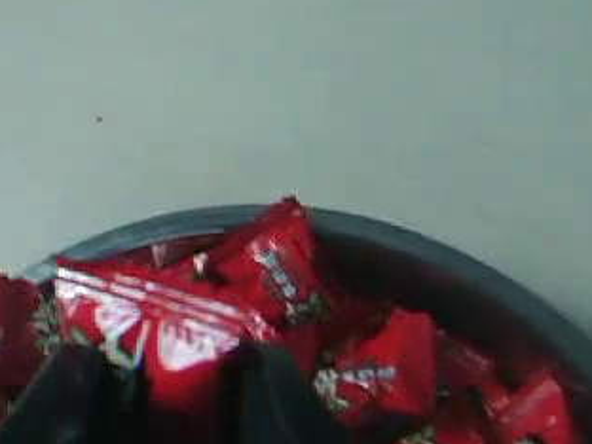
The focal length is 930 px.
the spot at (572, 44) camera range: 0.32 metres
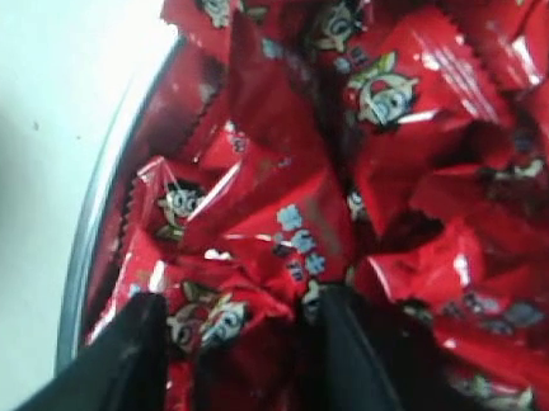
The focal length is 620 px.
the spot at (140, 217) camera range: 0.15 metres
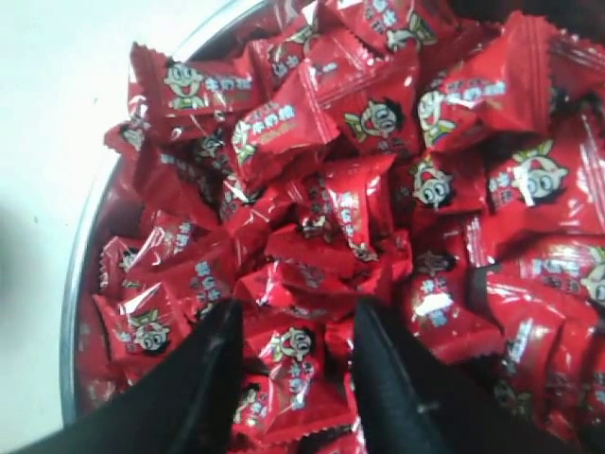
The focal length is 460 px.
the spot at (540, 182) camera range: 0.12 metres
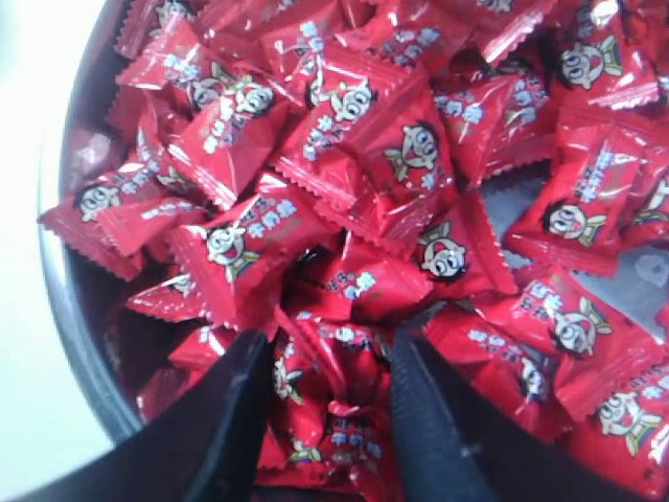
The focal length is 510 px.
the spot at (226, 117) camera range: 0.14 metres
